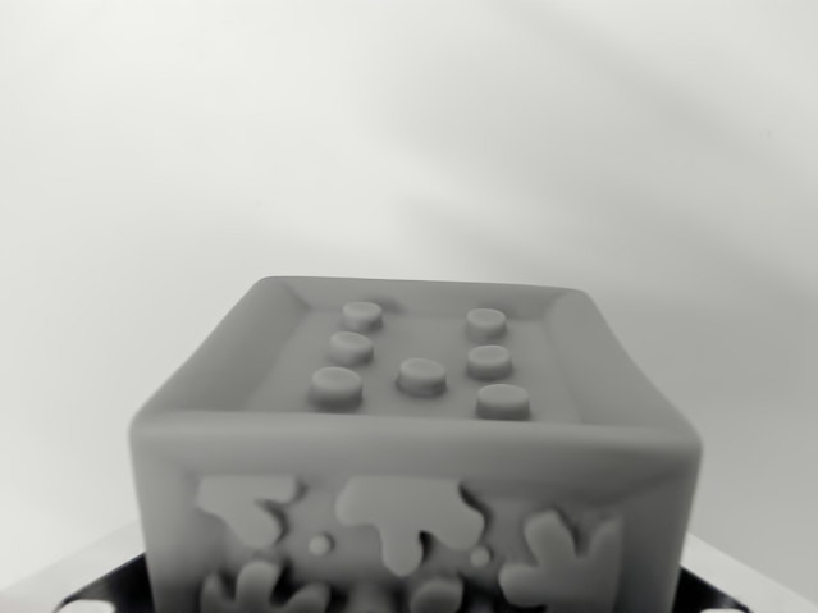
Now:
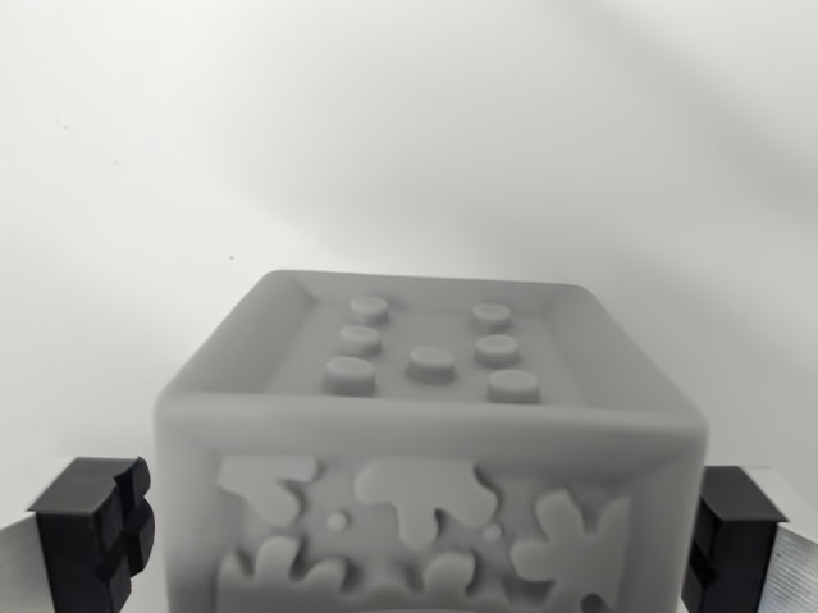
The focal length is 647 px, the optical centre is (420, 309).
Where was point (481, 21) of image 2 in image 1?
[511, 166]
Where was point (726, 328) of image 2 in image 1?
[636, 293]
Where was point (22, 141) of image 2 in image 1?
[310, 233]
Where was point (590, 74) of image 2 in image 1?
[561, 185]
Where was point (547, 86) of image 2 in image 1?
[542, 191]
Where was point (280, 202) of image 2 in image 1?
[425, 251]
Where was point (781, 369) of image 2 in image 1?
[665, 310]
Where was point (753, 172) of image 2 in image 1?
[640, 221]
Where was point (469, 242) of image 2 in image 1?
[512, 262]
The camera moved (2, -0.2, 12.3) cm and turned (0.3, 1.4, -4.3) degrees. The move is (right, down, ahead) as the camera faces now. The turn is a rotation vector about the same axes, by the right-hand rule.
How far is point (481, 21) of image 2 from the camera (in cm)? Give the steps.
Same point in image 1: (511, 166)
Lens distortion: small
With the camera's turn undone = (511, 166) rotated by (-0.3, -1.4, 4.3) degrees = (505, 177)
Parallax in y = 177 - 21 = 156 px
Pixels from centre = 177 - 309 = -132 px
Depth = (focal length * move down - pixels from centre * move ahead) / parallax = (647 * (-0.2) - (-132) * 12.3) / 156 = (-129.4 - (-1623.6)) / 156 = 1494.2 / 156 = 9.6 cm
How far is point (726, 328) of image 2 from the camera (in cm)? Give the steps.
Same point in image 1: (636, 293)
Lens distortion: small
With the camera's turn undone = (636, 293) rotated by (-0.3, -1.4, 4.3) degrees = (619, 312)
Parallax in x = 619 - 726 = -107 px
Pixels from centre = 619 - 420 = 199 px
Depth = (focal length * move right - pixels from centre * move ahead) / parallax = (647 * 2 - 199 * 12.3) / (-107) = (1294 - 2447.7) / (-107) = -1153.7 / (-107) = 10.8 cm
